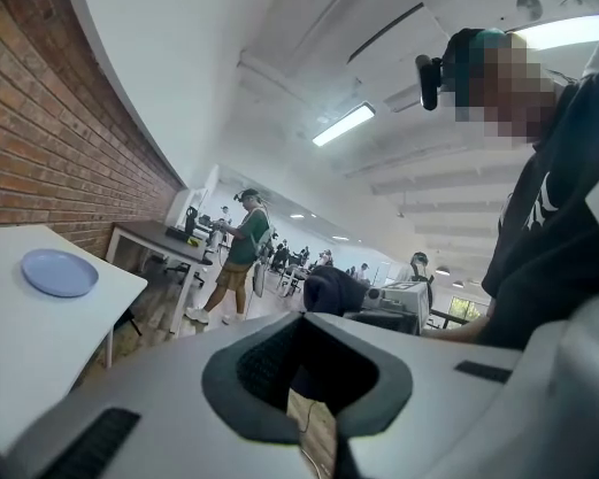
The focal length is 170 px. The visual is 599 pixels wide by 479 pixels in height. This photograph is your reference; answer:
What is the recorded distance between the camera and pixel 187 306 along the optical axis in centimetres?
190.3

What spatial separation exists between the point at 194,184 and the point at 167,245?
2005 millimetres

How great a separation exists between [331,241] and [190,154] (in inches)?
154.08

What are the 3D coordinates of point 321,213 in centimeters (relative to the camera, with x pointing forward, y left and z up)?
(376.8, -47.8, 57.9)

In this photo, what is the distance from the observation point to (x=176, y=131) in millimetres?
1114

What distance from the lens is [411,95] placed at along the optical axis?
4.094 ft

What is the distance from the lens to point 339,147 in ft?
9.858

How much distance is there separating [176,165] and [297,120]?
6.434 feet

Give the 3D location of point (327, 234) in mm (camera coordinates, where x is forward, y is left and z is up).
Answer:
(4775, -760, 125)

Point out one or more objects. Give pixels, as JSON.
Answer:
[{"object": "brick wall", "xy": [25, 125]}, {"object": "plate", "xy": [59, 275]}]

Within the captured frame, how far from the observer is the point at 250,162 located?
9.942 ft

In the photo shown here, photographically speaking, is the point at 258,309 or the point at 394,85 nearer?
the point at 394,85

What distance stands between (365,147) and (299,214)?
210.5cm

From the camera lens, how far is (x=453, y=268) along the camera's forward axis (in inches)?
174.19

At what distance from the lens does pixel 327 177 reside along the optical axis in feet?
11.895

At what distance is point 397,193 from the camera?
3674 millimetres

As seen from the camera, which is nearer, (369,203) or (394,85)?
(394,85)

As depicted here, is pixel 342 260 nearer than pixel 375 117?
No
